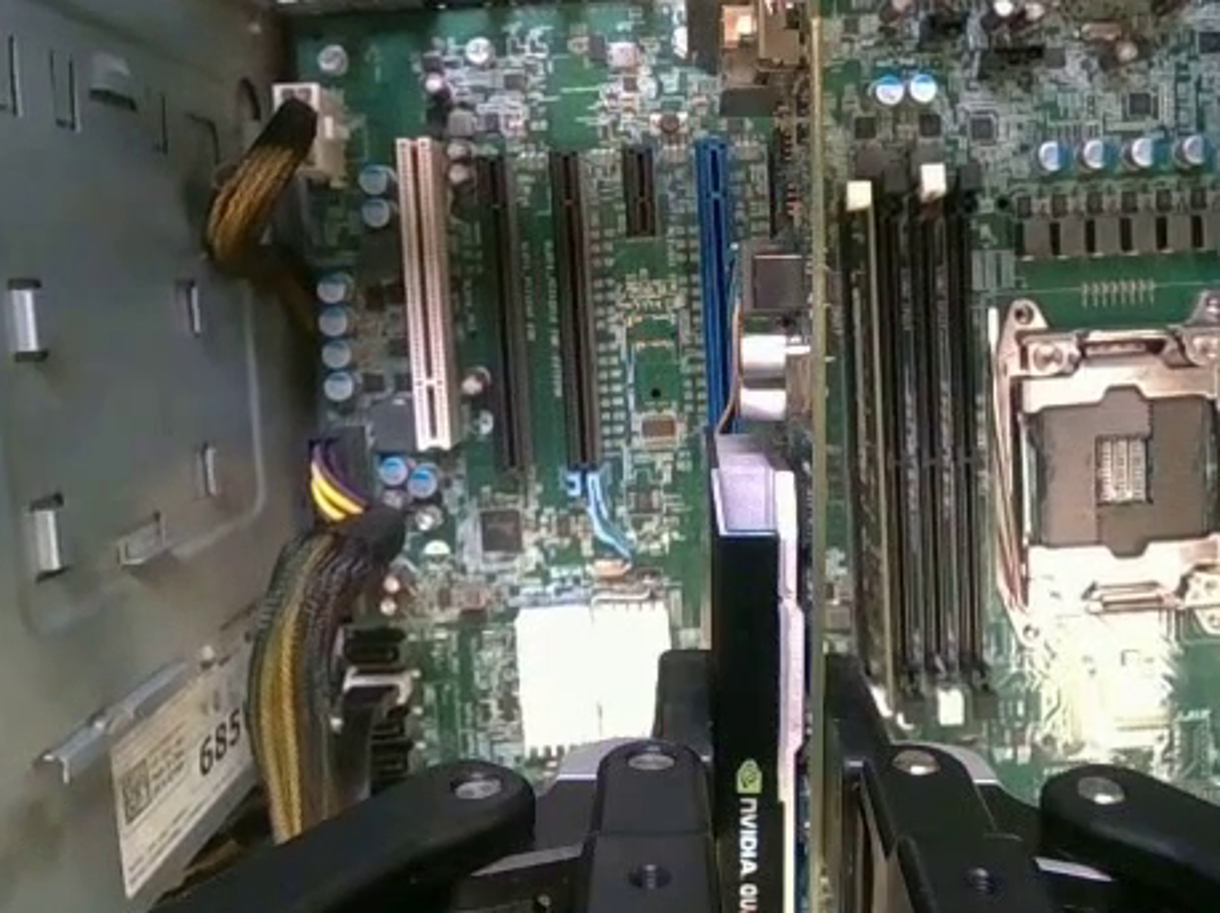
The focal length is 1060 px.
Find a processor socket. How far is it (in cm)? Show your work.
Location: (1120, 424)
Endpoints: (1122, 331), (1122, 610)
Apparent span = 610 - 331 = 279 px
True span ≈ 8.2 cm
Depth = focal length * true span / apparent span = 1060 * 8.2 / 279 = 31.2 cm
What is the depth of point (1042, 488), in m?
0.305
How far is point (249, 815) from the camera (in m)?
0.263
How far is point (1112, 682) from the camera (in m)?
0.311
